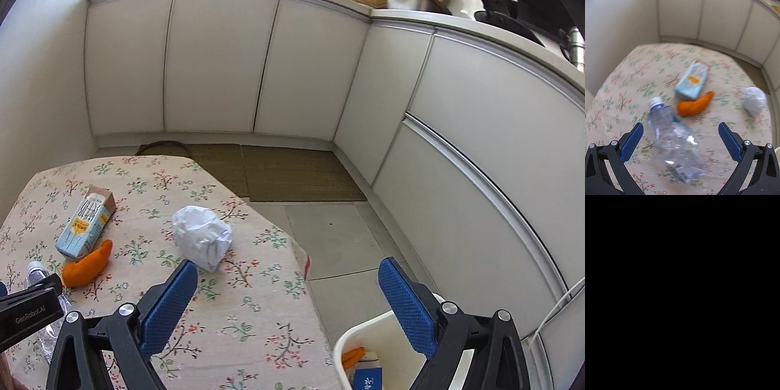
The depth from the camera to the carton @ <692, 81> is 8.3 inches.
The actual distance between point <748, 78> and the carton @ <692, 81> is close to 9.8 inches.
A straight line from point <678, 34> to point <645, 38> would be 13.0 inches long.
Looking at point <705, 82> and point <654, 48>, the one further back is point <654, 48>.
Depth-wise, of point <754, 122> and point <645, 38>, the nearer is point <754, 122>.
